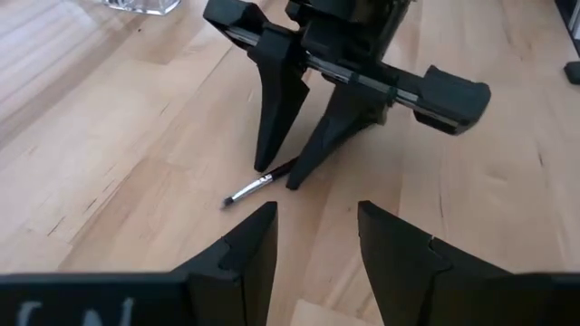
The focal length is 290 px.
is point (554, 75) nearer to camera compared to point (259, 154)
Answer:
no
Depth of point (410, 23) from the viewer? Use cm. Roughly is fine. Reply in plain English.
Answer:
Roughly 33 centimeters from the viewpoint.
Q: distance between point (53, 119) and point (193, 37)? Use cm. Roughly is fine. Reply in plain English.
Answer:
I'd say 16 centimeters.
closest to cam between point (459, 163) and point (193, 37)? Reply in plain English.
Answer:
Point (459, 163), it seems.
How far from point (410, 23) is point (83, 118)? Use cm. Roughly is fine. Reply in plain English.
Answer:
Just about 34 centimeters.
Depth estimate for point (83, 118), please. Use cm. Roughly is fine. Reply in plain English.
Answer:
That's 25 centimeters.
